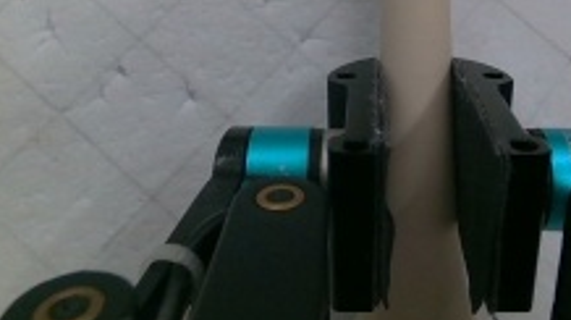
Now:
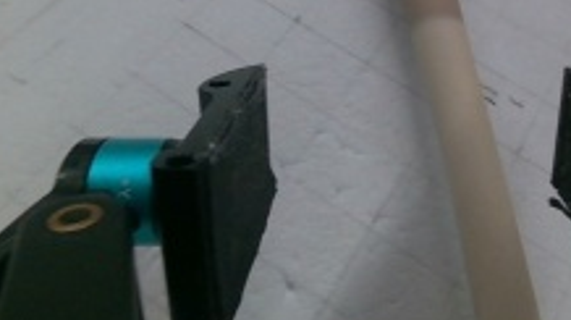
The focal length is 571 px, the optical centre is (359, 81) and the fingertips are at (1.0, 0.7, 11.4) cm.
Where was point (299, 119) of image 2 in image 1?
out of view
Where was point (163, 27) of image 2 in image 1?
out of view
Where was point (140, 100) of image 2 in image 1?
out of view
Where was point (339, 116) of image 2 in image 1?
out of view
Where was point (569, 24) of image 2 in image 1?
out of view
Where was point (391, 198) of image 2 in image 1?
[327, 17]
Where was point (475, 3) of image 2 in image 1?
out of view
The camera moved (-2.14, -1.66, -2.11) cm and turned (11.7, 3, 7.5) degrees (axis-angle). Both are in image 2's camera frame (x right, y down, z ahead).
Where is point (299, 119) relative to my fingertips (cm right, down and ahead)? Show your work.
Same point in image 1: out of view, so can't triangulate
Depth by eye ~ 15.0 cm
Right of the camera = (x - centre x) * depth / focal length = (299 - 359) * 15.0 / 571 = -1.6 cm
Down from the camera = (y - centre y) * depth / focal length = (119 - 81) * 15.0 / 571 = 1.0 cm
From the fingertips = (right, down, depth) - fingertips = (-1.6, 1.0, 15.0) - (1.0, 0.7, 11.4) = (-2.6, 0.3, 3.6) cm
Is that point where the fingertips would close? no
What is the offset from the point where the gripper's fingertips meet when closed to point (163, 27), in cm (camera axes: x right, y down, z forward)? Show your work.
Same point in image 1: out of view, so can't triangulate
Depth by eye ~ 15.7 cm
Right of the camera = (x - centre x) * depth / focal length = (163 - 359) * 15.7 / 571 = -5.4 cm
Down from the camera = (y - centre y) * depth / focal length = (27 - 81) * 15.7 / 571 = -1.5 cm
From the fingertips = (right, down, depth) - fingertips = (-5.4, -1.5, 15.7) - (1.0, 0.7, 11.4) = (-6.4, -2.2, 4.3) cm
Is that point where the fingertips would close? no
